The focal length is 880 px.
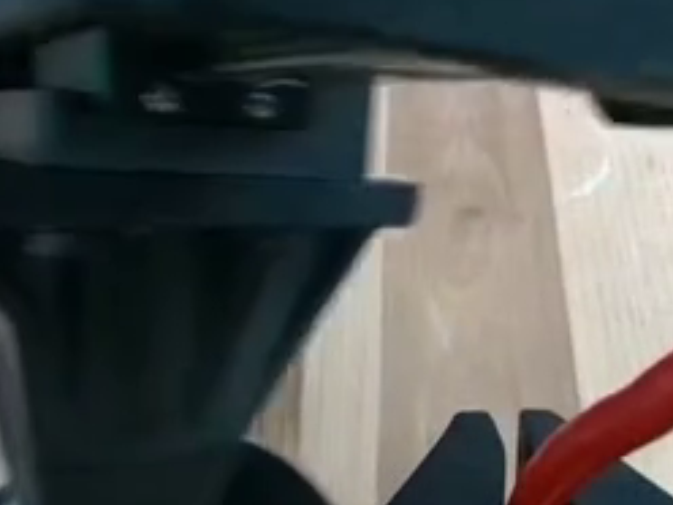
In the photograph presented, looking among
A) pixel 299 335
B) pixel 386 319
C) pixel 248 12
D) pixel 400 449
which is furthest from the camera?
pixel 386 319

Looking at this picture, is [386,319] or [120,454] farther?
[386,319]

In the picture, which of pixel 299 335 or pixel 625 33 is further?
pixel 299 335

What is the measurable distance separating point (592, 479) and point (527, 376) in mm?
117

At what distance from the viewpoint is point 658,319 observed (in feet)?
0.66

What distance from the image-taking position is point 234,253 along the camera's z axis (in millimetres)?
108

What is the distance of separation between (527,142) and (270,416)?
0.360ft

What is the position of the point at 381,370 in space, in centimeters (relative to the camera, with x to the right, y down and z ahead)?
(1.0, 2.6, 19.5)

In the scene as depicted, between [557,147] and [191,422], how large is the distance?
159 mm

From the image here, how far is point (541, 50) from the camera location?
40mm

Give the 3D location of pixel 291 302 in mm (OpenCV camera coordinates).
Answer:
(-6, 7, 116)

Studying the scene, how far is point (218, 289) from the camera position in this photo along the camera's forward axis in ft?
0.36

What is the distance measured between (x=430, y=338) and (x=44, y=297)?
0.12m

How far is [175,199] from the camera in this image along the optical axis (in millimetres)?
96

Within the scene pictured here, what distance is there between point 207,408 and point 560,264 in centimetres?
12.4

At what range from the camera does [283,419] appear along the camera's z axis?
0.614 feet

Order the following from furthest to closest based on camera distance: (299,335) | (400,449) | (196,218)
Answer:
(400,449)
(299,335)
(196,218)

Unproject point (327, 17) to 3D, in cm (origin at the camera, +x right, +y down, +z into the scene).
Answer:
(0.0, -0.9, 3.6)

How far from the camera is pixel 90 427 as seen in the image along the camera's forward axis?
10.9 cm

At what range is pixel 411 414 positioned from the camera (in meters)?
0.19

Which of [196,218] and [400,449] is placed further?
[400,449]

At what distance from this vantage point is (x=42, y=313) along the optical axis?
100 mm

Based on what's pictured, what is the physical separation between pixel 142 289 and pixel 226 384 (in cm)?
1.9
